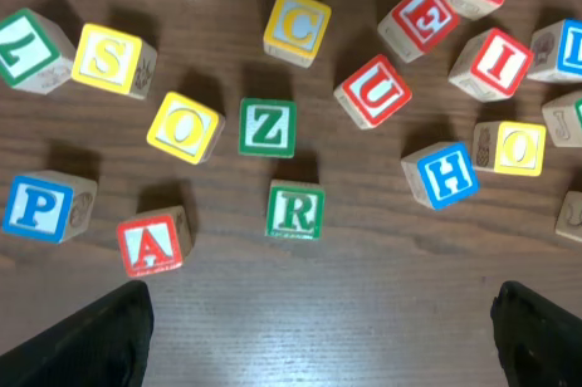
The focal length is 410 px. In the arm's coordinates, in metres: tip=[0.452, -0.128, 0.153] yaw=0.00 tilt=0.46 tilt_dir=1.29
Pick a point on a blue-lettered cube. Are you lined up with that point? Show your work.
Blue-lettered cube: pixel (49, 204)
Going straight down, the gripper lands at: (285, 219)
Error right in the image ~ -0.120 m
Error up in the image ~ 0.008 m
Image right, in the arm's axes = (cos(yaw), sin(yaw)) = (cos(0.00), sin(0.00)) = (1.000, 0.000)
Image up, in the arm's axes = (-sin(yaw), cos(yaw)) = (0.000, 1.000)
Move = error right * image right + error up * image up = -0.120 * (1.000, 0.000) + 0.008 * (0.000, 1.000) = (-0.120, 0.008) m
New position = tip + move = (0.452, -0.128) + (-0.120, 0.008) = (0.332, -0.120) m
Length of the move = sqrt((-0.120)**2 + 0.008**2) = 0.120 m
Lined up (within 0.02 m)? 0.120 >= 0.02, so no
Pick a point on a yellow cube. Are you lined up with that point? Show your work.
Yellow cube: pixel (301, 15)
Going straight down, the gripper lands at: (285, 219)
Error right in the image ~ 0.007 m
Error up in the image ~ 0.109 m
Image right, in the arm's axes = (cos(yaw), sin(yaw)) = (cos(0.00), sin(0.00)) = (1.000, 0.000)
Image up, in the arm's axes = (-sin(yaw), cos(yaw)) = (0.000, 1.000)
Move = error right * image right + error up * image up = 0.007 * (1.000, 0.000) + 0.109 * (0.000, 1.000) = (0.007, 0.109) m
New position = tip + move = (0.452, -0.128) + (0.007, 0.109) = (0.459, -0.019) m
Length of the move = sqrt(0.007**2 + 0.109**2) = 0.109 m
Lined up (within 0.02 m)? 0.109 >= 0.02, so no
